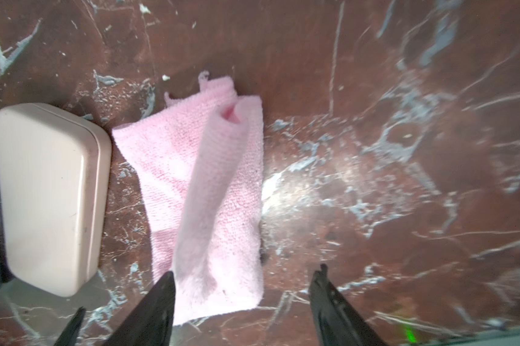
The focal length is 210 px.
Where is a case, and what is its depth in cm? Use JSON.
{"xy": [49, 199], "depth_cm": 15.8}
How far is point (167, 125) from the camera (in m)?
0.140
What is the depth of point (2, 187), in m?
0.161
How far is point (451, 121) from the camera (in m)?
0.131
